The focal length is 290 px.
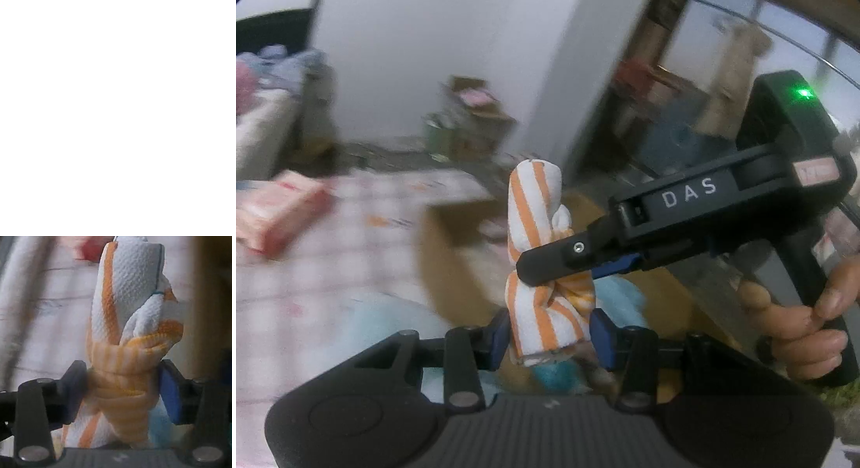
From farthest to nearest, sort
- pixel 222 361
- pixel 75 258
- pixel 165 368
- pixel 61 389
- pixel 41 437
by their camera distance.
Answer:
pixel 75 258
pixel 222 361
pixel 165 368
pixel 61 389
pixel 41 437

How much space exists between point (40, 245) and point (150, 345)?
0.562 meters

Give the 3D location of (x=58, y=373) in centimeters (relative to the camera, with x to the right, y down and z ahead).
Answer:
(-9.6, 3.7, 49.0)

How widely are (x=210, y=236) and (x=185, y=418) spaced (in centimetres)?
27.2

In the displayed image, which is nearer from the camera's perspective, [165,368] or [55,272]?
[165,368]

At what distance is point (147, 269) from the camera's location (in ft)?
0.416

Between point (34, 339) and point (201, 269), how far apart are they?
14.22 inches

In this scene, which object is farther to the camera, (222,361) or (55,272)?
(55,272)

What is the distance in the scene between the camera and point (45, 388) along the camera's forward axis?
0.333 ft

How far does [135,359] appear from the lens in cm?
12.6

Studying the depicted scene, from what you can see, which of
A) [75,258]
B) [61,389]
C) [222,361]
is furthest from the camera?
[75,258]

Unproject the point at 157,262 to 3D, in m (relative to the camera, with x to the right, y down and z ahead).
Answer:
(0.019, -0.041, 0.129)

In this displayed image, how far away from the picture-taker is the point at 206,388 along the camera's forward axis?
0.304 ft

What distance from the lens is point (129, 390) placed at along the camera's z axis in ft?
0.429

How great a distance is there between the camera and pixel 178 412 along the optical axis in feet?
0.321

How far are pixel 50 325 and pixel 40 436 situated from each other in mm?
490

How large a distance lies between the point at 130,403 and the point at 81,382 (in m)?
0.024

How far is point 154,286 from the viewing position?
130mm

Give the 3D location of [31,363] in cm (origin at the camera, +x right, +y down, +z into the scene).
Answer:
(-15.5, 2.4, 53.0)

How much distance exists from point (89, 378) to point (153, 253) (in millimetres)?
64

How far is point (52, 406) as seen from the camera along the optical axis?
0.097 meters

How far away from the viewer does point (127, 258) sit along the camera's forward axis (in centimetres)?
12.5

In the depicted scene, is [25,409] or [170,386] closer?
[25,409]
